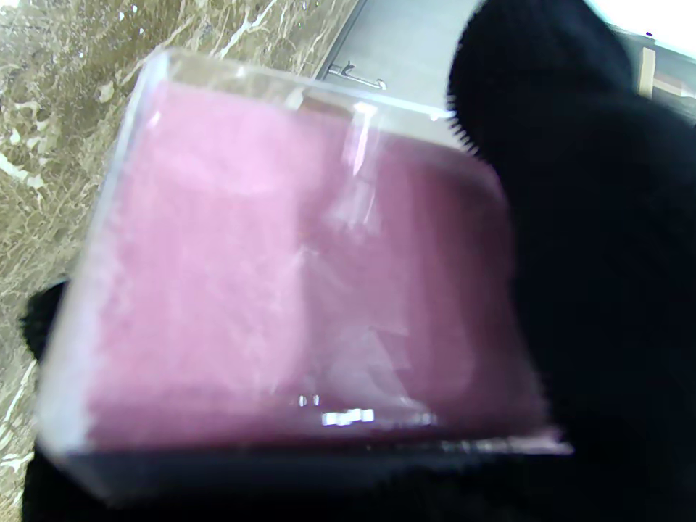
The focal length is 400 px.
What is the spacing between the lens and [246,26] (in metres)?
0.369

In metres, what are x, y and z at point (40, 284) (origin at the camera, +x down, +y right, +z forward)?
(0.016, -0.202, 0.240)

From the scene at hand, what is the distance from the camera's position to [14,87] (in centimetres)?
17.2

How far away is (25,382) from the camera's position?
26.4cm

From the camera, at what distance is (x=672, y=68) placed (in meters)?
0.933

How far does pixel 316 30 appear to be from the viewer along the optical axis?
0.592m

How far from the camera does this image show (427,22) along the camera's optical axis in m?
0.892

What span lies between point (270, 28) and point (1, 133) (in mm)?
324

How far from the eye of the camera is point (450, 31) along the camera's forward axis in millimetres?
888

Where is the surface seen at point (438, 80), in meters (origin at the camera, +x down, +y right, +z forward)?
(-0.373, 0.185, 0.837)

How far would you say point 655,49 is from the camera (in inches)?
37.35

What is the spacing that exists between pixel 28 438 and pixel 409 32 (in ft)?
3.121

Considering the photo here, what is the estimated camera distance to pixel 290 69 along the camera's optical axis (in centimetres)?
54.2

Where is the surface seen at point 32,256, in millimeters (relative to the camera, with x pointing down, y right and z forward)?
(-3, -194, 224)
